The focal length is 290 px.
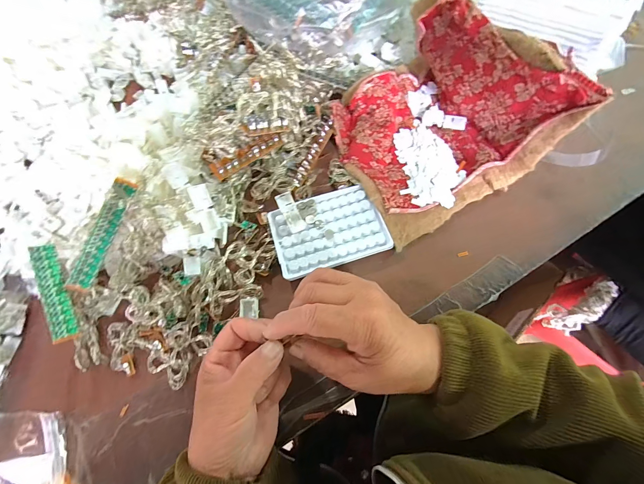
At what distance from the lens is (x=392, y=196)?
1.128 feet

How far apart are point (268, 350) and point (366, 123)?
312 mm

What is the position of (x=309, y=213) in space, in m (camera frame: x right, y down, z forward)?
(-0.015, -0.035, 0.350)

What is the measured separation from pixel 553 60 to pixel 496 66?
61 millimetres

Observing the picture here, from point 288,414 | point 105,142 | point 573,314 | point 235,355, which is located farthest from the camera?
point 573,314

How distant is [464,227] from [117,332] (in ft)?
1.352

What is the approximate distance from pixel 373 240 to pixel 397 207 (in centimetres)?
5.0

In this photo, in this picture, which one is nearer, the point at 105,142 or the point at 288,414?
the point at 288,414

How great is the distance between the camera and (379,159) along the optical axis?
0.373m

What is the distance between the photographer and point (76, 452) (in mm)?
284

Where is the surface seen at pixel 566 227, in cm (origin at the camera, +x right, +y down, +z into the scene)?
(28.7, -1.8, 33.6)

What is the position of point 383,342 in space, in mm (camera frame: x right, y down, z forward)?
(41, 68, 193)

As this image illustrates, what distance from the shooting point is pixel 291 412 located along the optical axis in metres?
0.279

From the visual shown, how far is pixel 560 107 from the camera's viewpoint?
0.933ft

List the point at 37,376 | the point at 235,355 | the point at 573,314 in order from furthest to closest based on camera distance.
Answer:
1. the point at 573,314
2. the point at 37,376
3. the point at 235,355

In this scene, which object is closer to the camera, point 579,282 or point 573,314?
point 573,314

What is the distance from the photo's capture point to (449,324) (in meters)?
0.237

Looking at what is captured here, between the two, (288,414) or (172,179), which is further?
(172,179)

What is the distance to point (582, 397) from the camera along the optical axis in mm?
208

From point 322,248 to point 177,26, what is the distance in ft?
1.542

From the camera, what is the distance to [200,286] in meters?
0.319

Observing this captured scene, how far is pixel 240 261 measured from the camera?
12.91 inches

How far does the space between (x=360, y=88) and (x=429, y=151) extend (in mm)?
121
